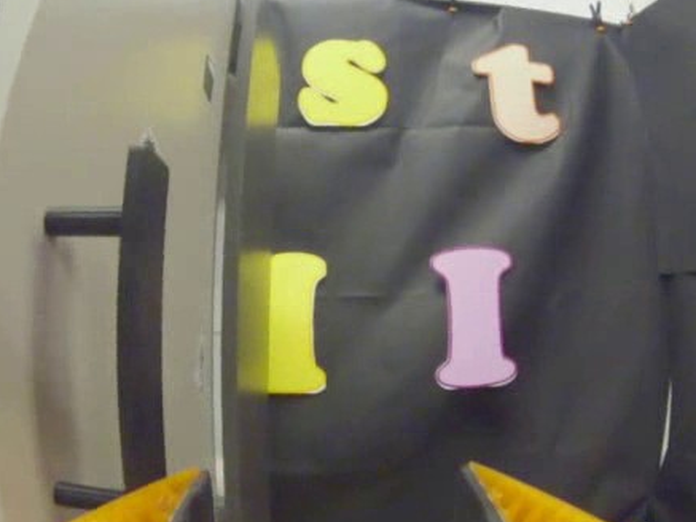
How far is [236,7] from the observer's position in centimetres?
50.9

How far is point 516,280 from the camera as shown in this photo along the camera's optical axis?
985 mm

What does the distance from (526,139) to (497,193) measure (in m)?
0.16

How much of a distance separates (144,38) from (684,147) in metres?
1.07

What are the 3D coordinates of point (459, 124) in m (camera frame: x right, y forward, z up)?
(0.246, 1.066, 0.340)

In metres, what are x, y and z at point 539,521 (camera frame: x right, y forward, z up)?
(0.049, 0.107, -0.074)

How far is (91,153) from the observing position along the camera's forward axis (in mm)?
171

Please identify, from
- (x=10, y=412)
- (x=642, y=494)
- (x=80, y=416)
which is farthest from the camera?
(x=642, y=494)

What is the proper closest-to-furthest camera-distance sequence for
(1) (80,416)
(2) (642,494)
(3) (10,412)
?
(3) (10,412), (1) (80,416), (2) (642,494)

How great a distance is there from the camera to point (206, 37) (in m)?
0.37

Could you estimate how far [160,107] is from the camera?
26.3 cm

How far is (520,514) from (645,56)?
130.2 cm

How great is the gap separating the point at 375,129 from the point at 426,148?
0.12m

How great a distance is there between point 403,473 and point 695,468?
61.4 cm

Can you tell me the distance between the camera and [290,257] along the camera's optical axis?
1.03m

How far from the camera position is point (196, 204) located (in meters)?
0.38

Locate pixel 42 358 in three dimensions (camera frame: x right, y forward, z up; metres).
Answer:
(-0.093, 0.132, -0.033)

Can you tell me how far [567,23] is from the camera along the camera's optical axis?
112.9cm

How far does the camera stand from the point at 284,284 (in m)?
1.02

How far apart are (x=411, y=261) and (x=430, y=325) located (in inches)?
5.90

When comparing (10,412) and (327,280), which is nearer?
(10,412)

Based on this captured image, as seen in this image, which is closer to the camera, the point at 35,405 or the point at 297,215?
the point at 35,405
